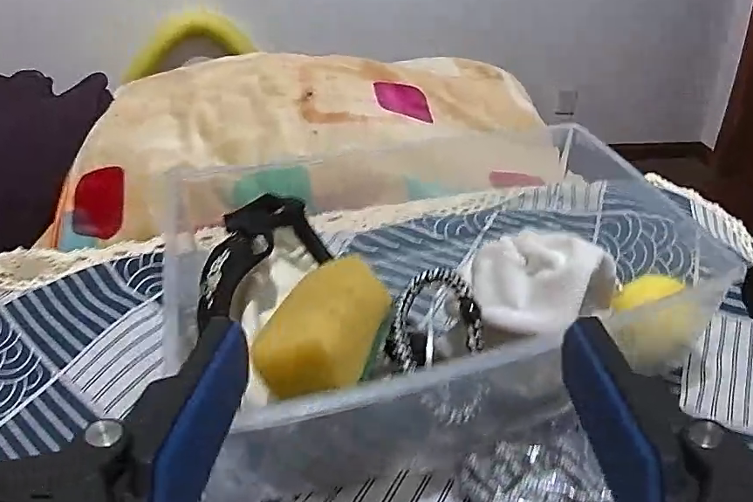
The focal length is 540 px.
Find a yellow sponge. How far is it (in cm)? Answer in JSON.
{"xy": [317, 342], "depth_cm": 16.8}
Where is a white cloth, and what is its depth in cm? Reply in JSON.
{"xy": [530, 279], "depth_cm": 22.2}
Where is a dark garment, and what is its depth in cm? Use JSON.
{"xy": [16, 146], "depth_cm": 57.7}
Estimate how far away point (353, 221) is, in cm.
32.3
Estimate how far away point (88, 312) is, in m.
0.272
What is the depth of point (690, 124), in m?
2.204
